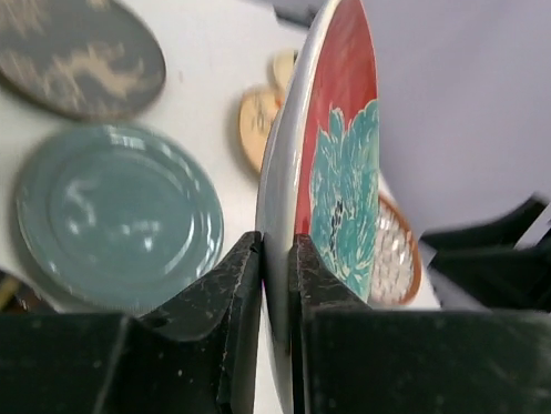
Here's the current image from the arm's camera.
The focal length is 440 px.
1. What's the depth of point [410, 42] in this frame, in millimetres? Roughly is fine. Write numbers in words.
eight hundred thirty-six millimetres
2. I'm trying to tell which is farther from the camera, point [384, 91] or point [16, 1].
point [384, 91]
3. I'm trying to figure out how much farther back point [206, 248] is than point [266, 294]. Any idea, in millimetres? Roughly is fine. Write numbers in words.
three hundred eighty-four millimetres
4. Tell me how far it is between point [266, 294] and point [410, 42]. [millimetres] Roughly is fine. Write numbers in words.
eight hundred thirty-four millimetres
5. Estimate the true distance between point [16, 1] and point [206, 248]. [millimetres] Roughly is fine. Write numbers in words.
three hundred fifty-six millimetres
6. What's the depth of point [154, 94] in this frame, in millimetres? Roughly is fine. Write numbers in words.
five hundred sixty millimetres
7. How far is point [201, 132] from where the picture was taken, in millimetres? Roughly is fine. Write numbers in words.
six hundred four millimetres
